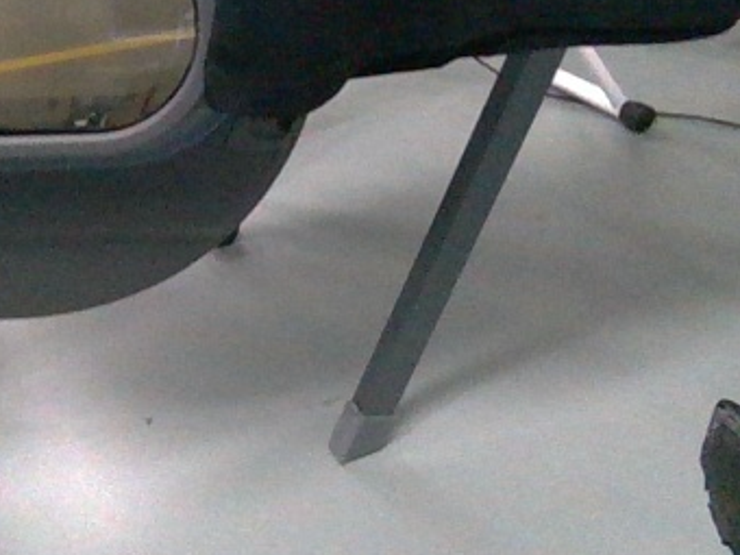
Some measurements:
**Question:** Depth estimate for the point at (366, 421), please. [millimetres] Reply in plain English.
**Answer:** The point at (366, 421) has a depth from the camera of 842 millimetres.

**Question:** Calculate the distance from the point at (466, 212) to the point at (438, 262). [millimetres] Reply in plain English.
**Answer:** The point at (466, 212) and the point at (438, 262) are 50 millimetres apart.

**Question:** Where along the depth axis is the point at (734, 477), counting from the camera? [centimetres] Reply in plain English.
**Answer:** The point at (734, 477) lies at roughly 10.1 centimetres from the camera.

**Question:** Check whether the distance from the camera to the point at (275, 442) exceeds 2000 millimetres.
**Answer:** No.

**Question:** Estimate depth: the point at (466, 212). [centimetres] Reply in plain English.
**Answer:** The point at (466, 212) lies at roughly 72.6 centimetres from the camera.

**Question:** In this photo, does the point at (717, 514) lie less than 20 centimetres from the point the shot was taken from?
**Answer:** Yes.

